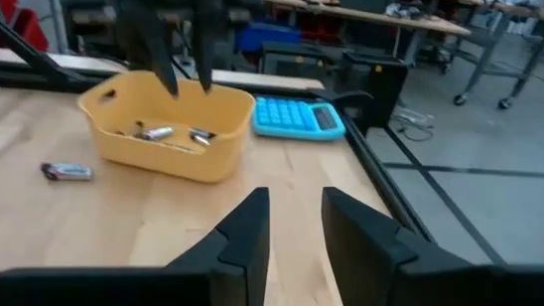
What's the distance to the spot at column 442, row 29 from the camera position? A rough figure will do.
112 inches.
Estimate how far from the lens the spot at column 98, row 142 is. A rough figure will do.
15 inches.
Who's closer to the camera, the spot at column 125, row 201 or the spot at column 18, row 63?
The spot at column 125, row 201.
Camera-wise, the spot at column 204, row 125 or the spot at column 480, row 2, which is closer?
The spot at column 204, row 125.
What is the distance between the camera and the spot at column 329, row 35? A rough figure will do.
130 inches.
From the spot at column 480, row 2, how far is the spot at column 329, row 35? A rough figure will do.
59 inches.
